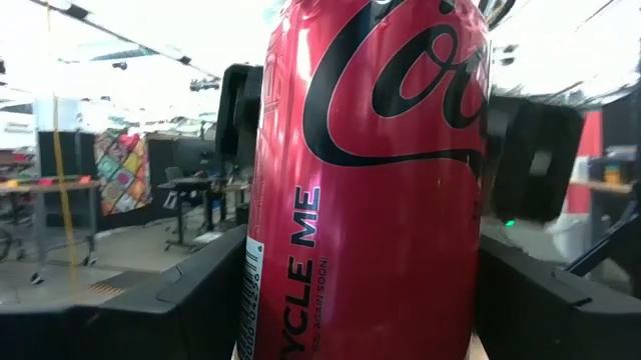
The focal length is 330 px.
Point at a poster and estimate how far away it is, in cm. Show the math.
Location: (121, 149)
Edge pixels: (119, 135), (128, 210)
Size in the image = sqrt((128 - 119)**2 + (210 - 135)**2) = 76 px
Actual size ~ 118.0 cm
Depth = focal length * actual size / size in the image = 330 * 118.0 / 76 = 512.4 cm
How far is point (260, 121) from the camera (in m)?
0.089
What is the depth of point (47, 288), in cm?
292.5
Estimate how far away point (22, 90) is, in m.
4.150
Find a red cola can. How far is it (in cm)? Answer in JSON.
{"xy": [364, 236], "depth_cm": 7.0}
